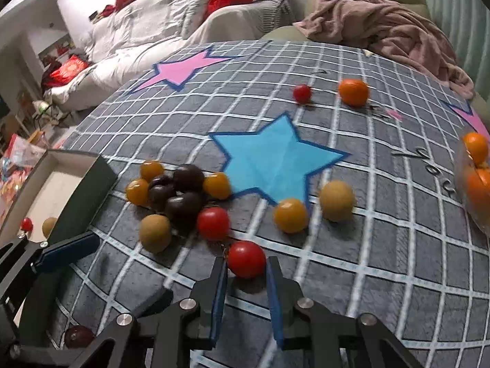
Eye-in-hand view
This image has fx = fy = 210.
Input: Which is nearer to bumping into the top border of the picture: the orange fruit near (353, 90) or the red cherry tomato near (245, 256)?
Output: The orange fruit
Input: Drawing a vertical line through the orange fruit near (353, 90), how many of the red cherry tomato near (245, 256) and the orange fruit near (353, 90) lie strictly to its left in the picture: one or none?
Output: One
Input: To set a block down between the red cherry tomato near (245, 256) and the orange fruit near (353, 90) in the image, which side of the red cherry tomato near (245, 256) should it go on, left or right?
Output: Right
